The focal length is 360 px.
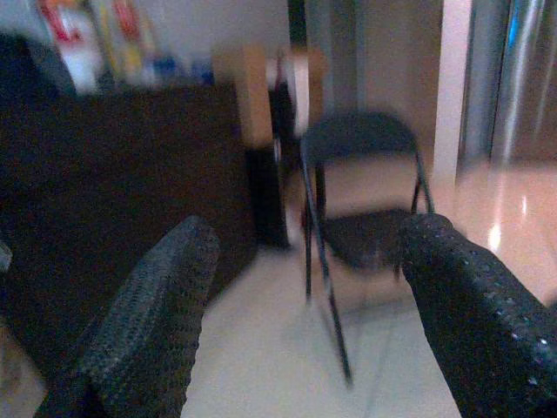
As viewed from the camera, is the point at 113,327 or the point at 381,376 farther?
the point at 381,376

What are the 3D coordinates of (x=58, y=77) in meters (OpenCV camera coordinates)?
(-0.652, -0.384, 1.033)

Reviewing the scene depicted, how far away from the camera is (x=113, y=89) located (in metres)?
1.030

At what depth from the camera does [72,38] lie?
1048 millimetres

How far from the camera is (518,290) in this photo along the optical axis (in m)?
0.065

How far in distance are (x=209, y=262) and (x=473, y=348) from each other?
6.7 cm

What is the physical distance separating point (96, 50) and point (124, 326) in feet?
4.230

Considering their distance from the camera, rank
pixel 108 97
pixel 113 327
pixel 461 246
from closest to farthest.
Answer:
pixel 113 327 → pixel 461 246 → pixel 108 97

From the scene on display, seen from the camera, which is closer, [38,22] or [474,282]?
[474,282]

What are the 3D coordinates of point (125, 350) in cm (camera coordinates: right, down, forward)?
(-2.6, 2.3, 5.8)

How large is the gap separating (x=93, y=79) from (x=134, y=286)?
122.8 cm

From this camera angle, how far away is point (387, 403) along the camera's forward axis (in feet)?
2.927

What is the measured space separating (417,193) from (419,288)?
1.094m

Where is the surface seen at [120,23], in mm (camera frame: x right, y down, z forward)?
(-552, -638, 1210)

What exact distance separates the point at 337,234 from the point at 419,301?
0.910m

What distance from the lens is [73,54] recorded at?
1.056 metres

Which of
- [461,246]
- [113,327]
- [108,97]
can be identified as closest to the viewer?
[113,327]

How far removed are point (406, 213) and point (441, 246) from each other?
1.052m

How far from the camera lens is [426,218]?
4.02 inches

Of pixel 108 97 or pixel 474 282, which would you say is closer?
pixel 474 282

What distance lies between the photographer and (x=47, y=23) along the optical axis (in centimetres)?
99.9

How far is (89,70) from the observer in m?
1.080

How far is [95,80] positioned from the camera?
3.570ft
